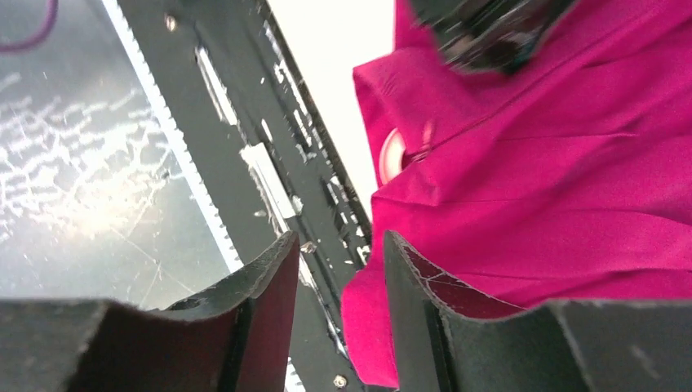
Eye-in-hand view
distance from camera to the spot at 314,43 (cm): 29.8
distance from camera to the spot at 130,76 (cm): 31.8
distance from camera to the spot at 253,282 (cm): 9.0
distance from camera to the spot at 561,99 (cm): 24.4
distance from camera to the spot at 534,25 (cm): 17.1
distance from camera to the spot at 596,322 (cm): 3.3
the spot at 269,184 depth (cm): 31.3
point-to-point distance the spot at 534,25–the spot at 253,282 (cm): 17.6
